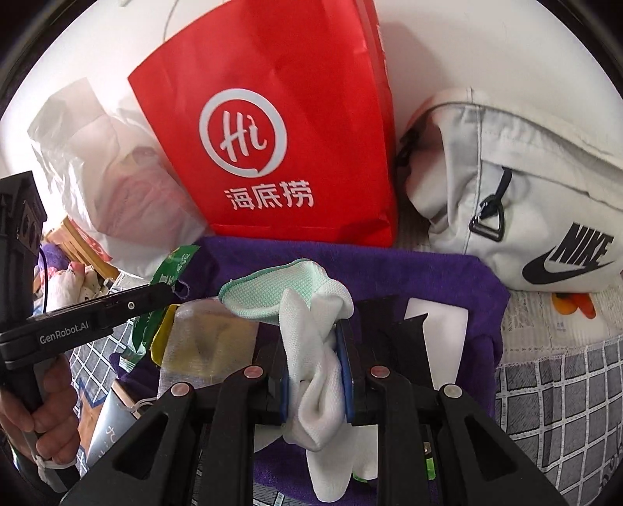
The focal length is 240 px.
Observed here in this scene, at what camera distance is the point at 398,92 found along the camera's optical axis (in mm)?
203

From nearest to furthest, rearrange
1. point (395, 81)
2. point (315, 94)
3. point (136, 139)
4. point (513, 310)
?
point (315, 94), point (513, 310), point (395, 81), point (136, 139)

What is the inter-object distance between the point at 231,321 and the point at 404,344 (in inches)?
5.56

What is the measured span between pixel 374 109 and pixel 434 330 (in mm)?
157

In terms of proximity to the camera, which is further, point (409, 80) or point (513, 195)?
point (409, 80)

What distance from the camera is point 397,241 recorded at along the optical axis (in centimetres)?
26.7

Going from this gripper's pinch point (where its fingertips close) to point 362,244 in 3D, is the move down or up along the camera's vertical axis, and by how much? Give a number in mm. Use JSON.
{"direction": "up", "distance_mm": 56}

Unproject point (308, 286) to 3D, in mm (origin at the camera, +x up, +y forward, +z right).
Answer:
(-12, 135, -4)

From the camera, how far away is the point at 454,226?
0.624 ft

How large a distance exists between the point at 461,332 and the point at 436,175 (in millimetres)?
133

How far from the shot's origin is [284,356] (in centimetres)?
9.1

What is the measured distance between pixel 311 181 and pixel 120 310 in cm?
17.5

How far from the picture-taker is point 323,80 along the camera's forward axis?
125 millimetres

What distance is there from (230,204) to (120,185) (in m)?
0.153

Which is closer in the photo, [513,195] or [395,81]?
[513,195]

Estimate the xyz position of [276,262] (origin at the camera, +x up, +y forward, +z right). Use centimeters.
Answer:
(0.2, 25.9, -4.3)

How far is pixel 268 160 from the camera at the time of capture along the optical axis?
18.4 centimetres

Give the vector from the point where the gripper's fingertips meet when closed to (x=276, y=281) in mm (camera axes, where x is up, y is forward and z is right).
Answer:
(27, 11, -24)

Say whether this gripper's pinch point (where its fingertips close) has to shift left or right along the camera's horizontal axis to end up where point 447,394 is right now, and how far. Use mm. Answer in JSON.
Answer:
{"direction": "right", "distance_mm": 43}

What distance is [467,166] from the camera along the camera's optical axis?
0.154 m

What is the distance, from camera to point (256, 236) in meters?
0.268

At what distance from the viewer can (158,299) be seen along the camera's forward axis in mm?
147

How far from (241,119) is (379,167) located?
116 millimetres

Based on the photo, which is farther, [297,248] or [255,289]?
[297,248]

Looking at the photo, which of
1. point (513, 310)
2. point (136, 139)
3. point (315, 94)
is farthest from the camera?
point (136, 139)

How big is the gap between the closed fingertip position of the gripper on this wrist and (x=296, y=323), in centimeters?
3.4

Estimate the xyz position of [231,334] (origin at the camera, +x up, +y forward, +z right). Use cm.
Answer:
(-6.0, 18.9, -7.2)
